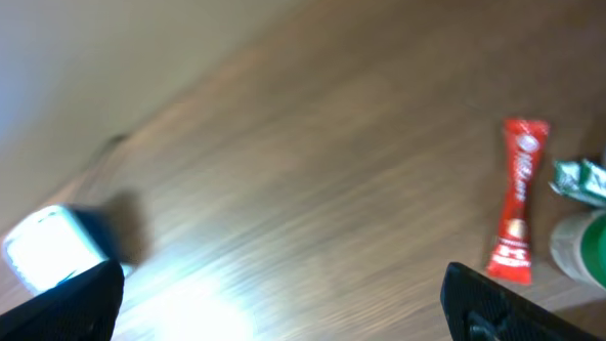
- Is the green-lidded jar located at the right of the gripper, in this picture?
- yes
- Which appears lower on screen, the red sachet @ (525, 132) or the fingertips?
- The fingertips are lower in the picture.
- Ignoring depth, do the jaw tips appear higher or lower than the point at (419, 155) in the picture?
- In the picture, the jaw tips appear lower than the point at (419, 155).
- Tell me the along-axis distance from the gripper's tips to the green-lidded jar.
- 14.6 cm or so.
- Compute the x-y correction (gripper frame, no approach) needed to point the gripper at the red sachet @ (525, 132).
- It's 25.0 cm to the right and 4.8 cm down.
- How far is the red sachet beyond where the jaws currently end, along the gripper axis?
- 25.0 cm from the fingertips.
